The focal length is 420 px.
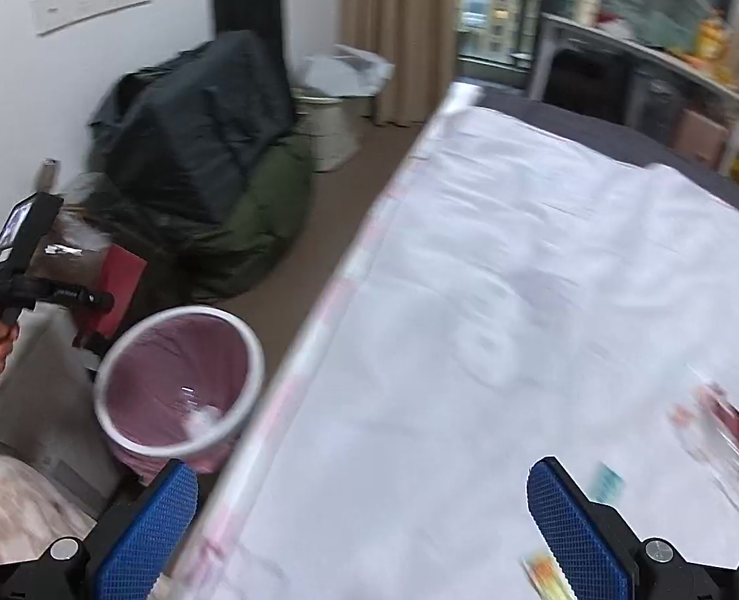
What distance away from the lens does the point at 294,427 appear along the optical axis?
238mm

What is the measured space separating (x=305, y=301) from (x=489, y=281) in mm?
721

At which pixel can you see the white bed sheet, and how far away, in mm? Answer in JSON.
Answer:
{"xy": [505, 304], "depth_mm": 370}

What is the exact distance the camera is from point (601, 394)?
0.30 m

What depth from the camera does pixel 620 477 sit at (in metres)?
0.25

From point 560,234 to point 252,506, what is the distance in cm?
43.9

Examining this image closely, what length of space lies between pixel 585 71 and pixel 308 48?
157.6cm

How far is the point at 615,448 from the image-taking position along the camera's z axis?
0.877ft

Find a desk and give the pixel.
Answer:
(640, 55)

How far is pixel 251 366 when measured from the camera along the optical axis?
1.830ft

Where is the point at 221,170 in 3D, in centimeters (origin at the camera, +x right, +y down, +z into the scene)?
(-32.2, -29.6, 85.1)

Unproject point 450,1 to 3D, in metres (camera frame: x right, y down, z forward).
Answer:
(0.377, -1.417, 1.547)

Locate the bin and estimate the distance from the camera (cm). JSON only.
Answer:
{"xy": [182, 388], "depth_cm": 69.9}

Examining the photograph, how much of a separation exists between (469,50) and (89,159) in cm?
330.7

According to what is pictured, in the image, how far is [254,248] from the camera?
972 millimetres

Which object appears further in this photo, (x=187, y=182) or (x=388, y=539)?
(x=187, y=182)

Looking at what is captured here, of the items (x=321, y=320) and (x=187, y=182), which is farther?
(x=187, y=182)

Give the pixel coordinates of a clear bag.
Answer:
(339, 75)

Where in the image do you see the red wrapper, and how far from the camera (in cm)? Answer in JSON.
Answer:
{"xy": [118, 291], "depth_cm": 41.1}

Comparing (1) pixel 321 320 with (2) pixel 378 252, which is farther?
(2) pixel 378 252

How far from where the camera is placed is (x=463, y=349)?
321 millimetres

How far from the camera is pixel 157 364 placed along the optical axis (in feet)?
2.12
